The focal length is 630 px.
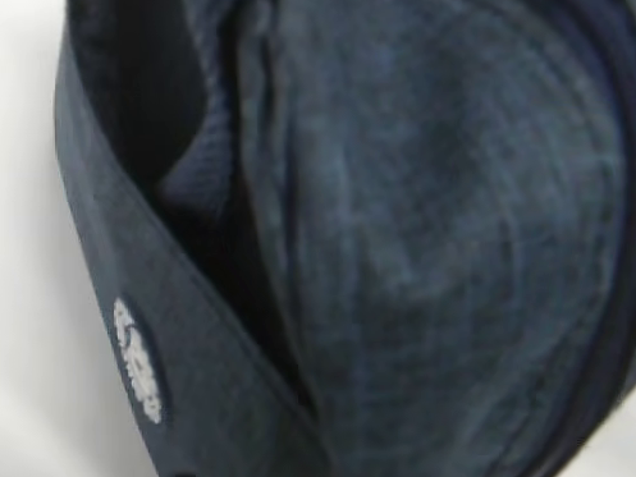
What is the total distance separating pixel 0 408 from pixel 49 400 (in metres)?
0.019

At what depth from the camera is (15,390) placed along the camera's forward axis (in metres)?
0.259

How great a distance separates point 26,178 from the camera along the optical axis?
1.034 feet

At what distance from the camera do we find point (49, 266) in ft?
0.954

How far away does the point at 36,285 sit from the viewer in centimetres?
28.5

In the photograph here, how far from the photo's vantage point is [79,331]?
275 millimetres

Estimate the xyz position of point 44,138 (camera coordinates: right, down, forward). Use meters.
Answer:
(-0.146, -0.053, 0.330)

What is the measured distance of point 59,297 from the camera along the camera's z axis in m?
0.283

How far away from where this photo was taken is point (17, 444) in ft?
0.816

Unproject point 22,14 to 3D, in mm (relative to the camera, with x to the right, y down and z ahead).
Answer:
(-182, -138, 379)

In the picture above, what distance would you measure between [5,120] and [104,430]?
0.181 m

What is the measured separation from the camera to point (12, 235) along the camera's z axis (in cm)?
29.7

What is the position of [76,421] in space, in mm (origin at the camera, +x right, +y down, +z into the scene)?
(-97, 73, 255)

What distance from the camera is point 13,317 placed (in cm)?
27.6
